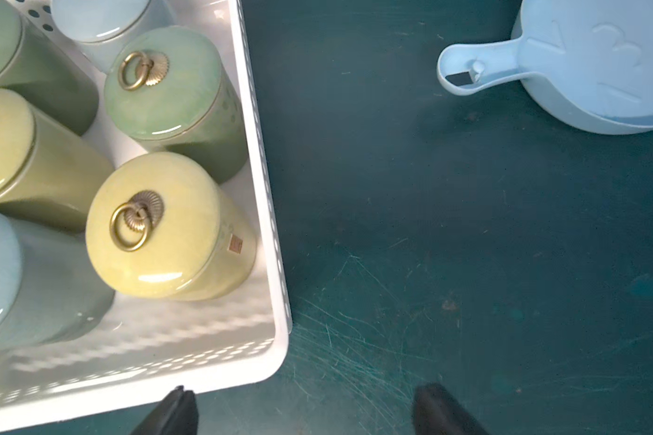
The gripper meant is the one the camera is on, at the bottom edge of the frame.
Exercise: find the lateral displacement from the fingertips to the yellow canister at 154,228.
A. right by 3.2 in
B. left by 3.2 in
B.
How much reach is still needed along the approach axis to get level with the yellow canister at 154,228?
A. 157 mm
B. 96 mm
B.
